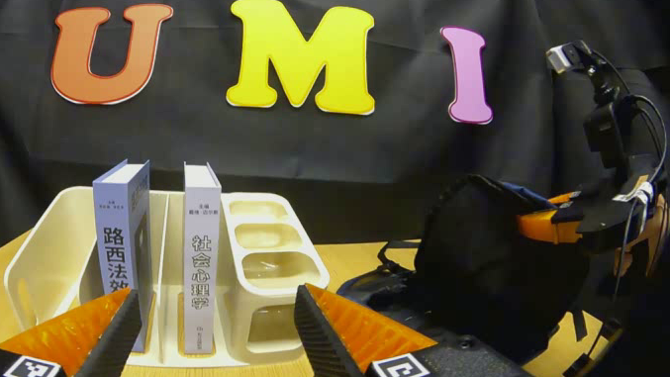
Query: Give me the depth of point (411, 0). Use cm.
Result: 68.4
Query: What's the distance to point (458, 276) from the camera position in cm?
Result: 41.7
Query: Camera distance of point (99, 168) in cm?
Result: 53.7
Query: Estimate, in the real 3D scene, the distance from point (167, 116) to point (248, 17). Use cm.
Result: 31.9
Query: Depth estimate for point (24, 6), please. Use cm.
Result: 34.5
